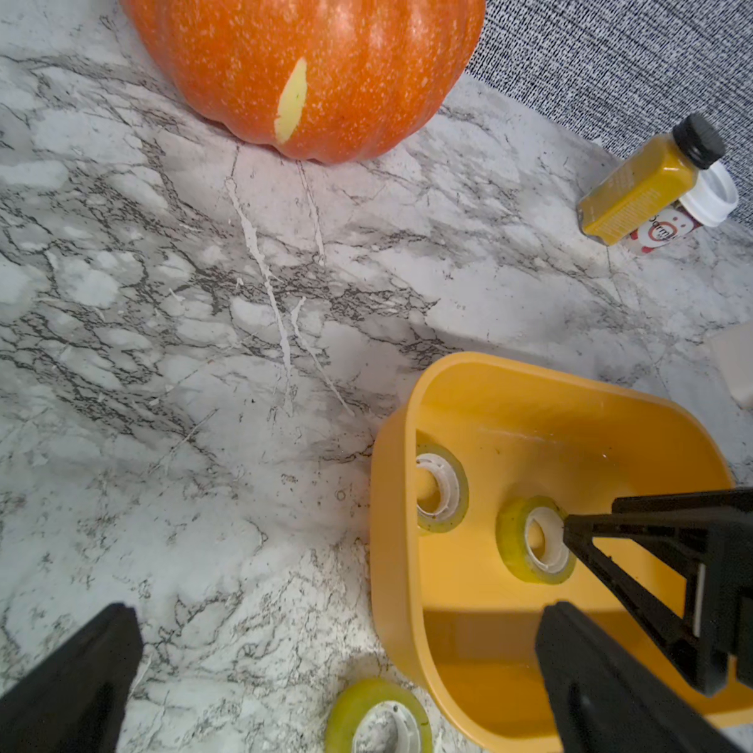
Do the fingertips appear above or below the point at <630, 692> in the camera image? above
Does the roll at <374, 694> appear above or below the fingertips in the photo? below
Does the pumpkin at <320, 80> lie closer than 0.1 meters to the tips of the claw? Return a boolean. false
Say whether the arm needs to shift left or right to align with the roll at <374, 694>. right
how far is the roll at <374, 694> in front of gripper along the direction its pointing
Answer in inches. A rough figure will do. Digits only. 2
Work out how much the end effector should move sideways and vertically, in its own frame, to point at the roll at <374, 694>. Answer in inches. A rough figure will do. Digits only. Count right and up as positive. (1, -5)
